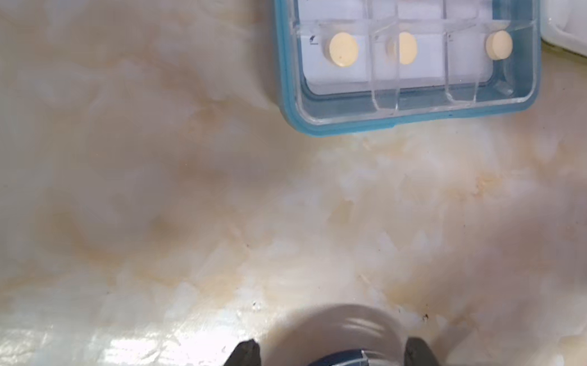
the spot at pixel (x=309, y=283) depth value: 15 centimetres.
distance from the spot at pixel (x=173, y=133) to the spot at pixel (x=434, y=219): 11 centimetres.
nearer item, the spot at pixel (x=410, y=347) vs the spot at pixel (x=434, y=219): The spot at pixel (x=410, y=347).
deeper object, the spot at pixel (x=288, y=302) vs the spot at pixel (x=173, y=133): The spot at pixel (x=288, y=302).
